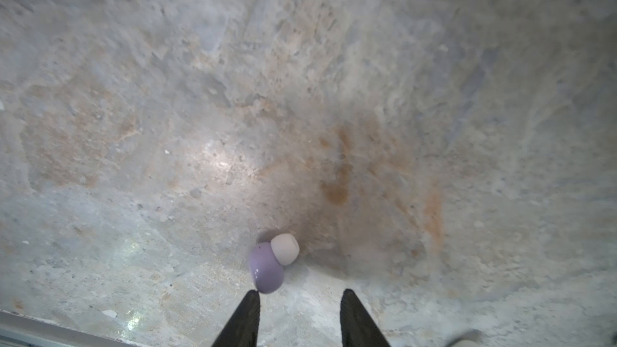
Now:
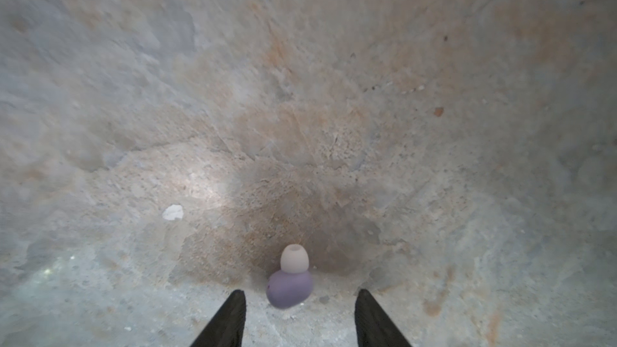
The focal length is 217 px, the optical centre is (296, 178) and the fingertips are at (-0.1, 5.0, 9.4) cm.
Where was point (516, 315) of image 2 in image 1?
[466, 193]
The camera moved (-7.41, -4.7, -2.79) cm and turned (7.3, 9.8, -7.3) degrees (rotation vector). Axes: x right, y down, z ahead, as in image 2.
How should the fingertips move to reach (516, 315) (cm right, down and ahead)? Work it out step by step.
In image 1: (466, 193)
Lens distortion: small
Corrected for the turn = (466, 193) rotated by (-7.3, -9.8, 7.3) degrees = (411, 236)
Disparity in x = 411 - 516 = -105 px
Pixels from centre = 411 - 296 = 115 px
Depth = (focal length * move right - pixels from centre * move ahead) / disparity = (217 * (-7.41) - 115 * (-2.79)) / (-105) = (-1607.97 - (-320.85)) / (-105) = -1287.12 / (-105) = 12.3 cm
Right of the camera ≈ 12.6 cm
Down from the camera ≈ 7.2 cm
Offset = (right, down, depth) - fingertips = (12.6, 7.2, 12.3) - (-0.1, 5.0, 9.4) = (12.7, 2.2, 2.9) cm
If I closed now, would that point be between the fingertips? no
